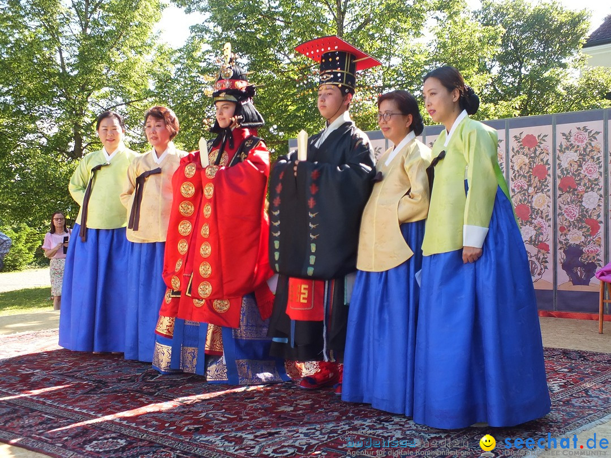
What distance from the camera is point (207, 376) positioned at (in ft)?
13.1

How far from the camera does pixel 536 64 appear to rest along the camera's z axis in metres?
21.8

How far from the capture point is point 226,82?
4176mm

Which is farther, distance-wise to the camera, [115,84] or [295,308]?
[115,84]

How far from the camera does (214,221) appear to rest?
3998 mm

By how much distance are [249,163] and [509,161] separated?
14.1 ft

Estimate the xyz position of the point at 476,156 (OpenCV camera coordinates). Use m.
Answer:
(0.83, -0.35, 2.94)

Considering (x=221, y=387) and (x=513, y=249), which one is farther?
(x=221, y=387)

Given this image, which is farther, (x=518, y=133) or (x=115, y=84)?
(x=115, y=84)

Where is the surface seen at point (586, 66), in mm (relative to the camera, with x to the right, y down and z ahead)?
(10171, -5878, 21875)

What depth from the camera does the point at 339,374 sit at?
155 inches

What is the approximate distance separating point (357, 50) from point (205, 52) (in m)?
9.94

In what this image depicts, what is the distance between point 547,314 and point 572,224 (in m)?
1.07

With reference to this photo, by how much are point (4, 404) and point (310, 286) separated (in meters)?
1.93

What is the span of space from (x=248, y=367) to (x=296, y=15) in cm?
1001

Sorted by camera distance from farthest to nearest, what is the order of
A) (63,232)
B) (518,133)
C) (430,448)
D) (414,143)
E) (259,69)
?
1. (259,69)
2. (63,232)
3. (518,133)
4. (414,143)
5. (430,448)

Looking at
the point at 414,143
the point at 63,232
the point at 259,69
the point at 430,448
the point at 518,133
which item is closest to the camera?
the point at 430,448

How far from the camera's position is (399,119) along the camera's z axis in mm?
3498

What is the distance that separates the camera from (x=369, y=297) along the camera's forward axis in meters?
3.39

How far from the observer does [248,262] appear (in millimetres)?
3990

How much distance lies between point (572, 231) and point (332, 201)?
449cm

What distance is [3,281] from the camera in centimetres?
1409

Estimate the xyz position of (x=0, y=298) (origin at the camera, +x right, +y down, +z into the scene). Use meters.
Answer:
(-5.36, 1.22, 10.63)
